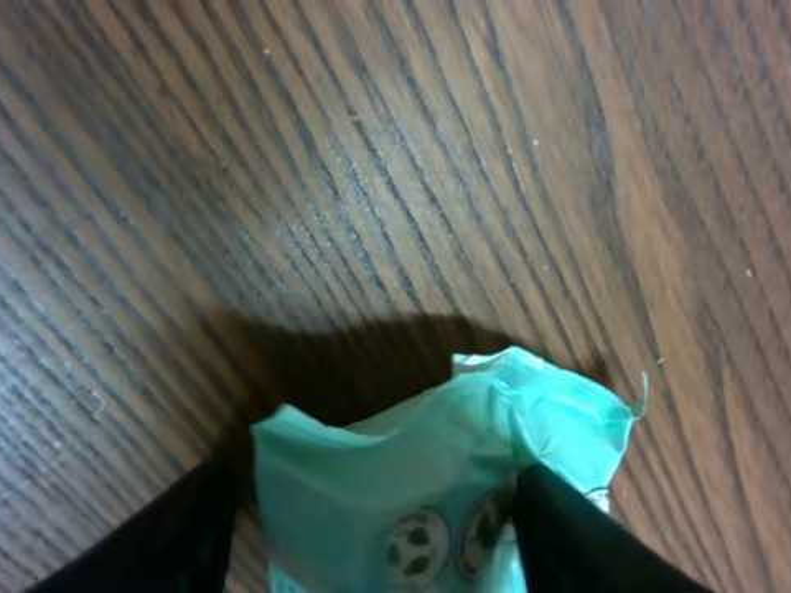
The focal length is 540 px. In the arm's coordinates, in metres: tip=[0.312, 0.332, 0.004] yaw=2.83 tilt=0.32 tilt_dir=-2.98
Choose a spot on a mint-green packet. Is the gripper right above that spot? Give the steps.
Mint-green packet: at (429, 470)
Going straight down, the gripper lands at: (374, 490)
Gap right in the picture ≈ 0.006 m
Gap up in the picture ≈ 0.008 m
Picture right, in the arm's axes = (cos(yaw), sin(yaw)) = (cos(2.83), sin(2.83)) = (-0.952, 0.307)
Picture up, in the arm's axes = (-sin(yaw), cos(yaw)) = (-0.307, -0.952)
Move = gap right · picture right + gap up · picture up = 0.006 · (-0.952, 0.307) + 0.008 · (-0.307, -0.952) = (-0.008, -0.006) m
New position = tip + move = (0.312, 0.332) + (-0.008, -0.006) = (0.304, 0.326) m
Length of the move = √((-0.008)² + (-0.006)²) = 0.010 m
Lined up (within 0.02 m)? 0.010 < 0.02, so yes
